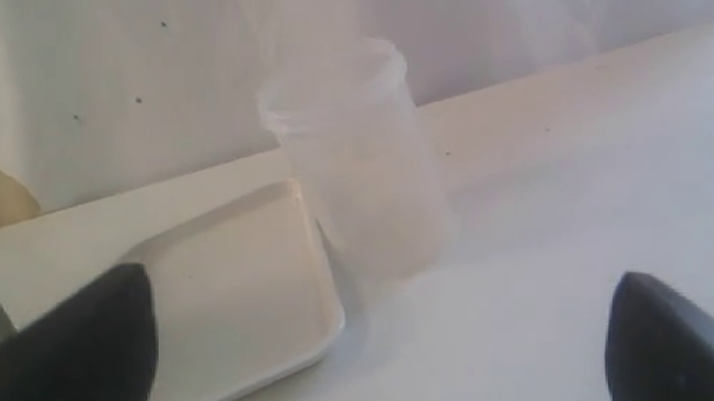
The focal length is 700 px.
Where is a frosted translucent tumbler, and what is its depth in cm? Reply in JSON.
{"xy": [339, 113], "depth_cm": 41.9}
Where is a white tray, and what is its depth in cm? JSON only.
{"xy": [248, 304], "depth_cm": 51.2}
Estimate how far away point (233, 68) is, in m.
0.707
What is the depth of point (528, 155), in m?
0.554
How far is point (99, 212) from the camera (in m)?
0.752
